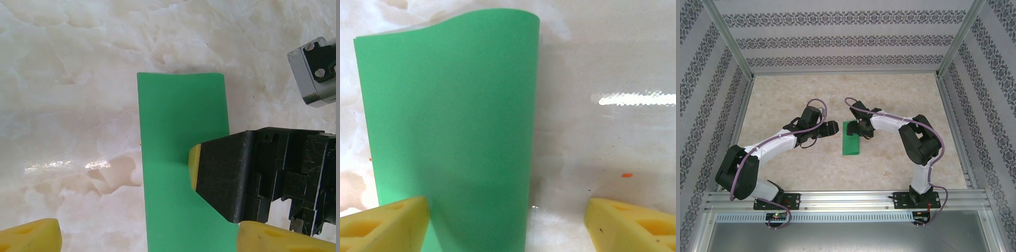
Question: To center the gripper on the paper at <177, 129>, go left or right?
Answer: The paper at <177, 129>? right.

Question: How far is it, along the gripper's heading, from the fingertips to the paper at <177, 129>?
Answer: About 13.6 cm, forward only.

